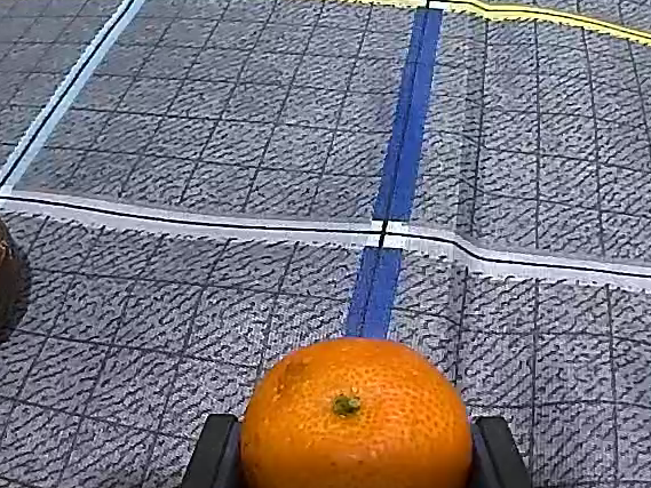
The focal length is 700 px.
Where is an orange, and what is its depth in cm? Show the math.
Position in the image: (357, 447)
Endpoints: (240, 450), (471, 450)
Size in pixels = 471 - 240 = 231 px
Physical size ≈ 3.6 cm
Depth = focal length × physical size / size in pixels = 700 × 3.6 / 231 = 10.9 cm
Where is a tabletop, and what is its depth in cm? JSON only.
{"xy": [585, 122], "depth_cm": 18.8}
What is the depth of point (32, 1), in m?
0.237
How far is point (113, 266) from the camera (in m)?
0.156
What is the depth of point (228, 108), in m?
0.192
